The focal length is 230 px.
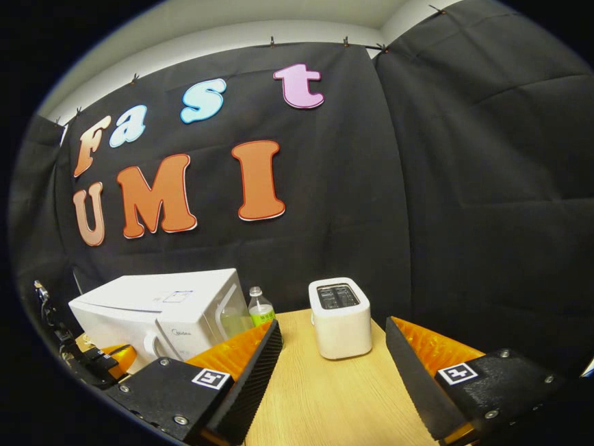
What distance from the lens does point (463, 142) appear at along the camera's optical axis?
0.480m

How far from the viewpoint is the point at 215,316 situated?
30.9 centimetres

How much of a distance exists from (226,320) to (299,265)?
413 mm

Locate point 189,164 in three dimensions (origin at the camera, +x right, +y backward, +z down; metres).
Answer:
(-0.380, -0.673, -0.228)

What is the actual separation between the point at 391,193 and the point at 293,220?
14.84 inches

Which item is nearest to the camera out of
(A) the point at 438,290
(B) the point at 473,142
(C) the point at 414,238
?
(B) the point at 473,142

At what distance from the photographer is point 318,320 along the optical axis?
0.373m

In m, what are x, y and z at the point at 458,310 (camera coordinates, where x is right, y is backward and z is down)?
(0.518, -0.517, 0.333)

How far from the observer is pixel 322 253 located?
728 mm

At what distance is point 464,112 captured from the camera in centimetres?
44.9

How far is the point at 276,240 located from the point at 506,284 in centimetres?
73.2

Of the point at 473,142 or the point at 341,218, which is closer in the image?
the point at 473,142

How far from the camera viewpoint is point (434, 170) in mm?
609

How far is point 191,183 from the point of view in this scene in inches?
26.65

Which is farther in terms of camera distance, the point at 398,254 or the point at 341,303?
the point at 398,254

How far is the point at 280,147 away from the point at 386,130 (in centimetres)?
42.2

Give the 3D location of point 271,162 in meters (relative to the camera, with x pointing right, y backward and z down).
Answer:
(-0.090, -0.703, -0.229)

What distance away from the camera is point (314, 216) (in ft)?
2.367

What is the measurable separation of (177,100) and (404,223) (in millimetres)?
1071

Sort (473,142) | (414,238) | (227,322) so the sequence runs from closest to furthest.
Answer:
1. (227,322)
2. (473,142)
3. (414,238)

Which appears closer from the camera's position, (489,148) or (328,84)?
(489,148)

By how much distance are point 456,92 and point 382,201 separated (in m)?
0.538

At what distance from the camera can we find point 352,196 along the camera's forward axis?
732mm
